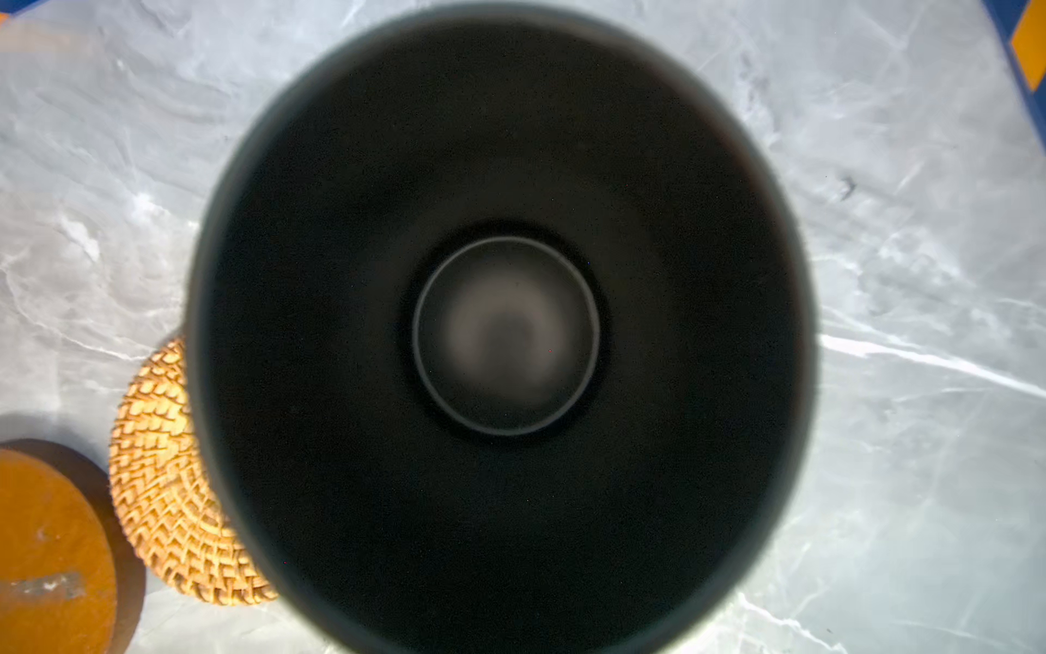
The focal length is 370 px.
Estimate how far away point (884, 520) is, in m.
0.144
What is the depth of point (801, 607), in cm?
14.5
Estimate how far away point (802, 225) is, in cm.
14.7
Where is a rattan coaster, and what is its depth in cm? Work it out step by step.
Pixel: (158, 486)
Edge pixels: (132, 380), (216, 605)
Span in pixels = √((216 - 132)² + (605 - 380)²) = 240 px
Physical span ≈ 9.3 cm
Distance = focal length × physical span / span in pixels = 370 × 9.3 / 240 = 14.3 cm
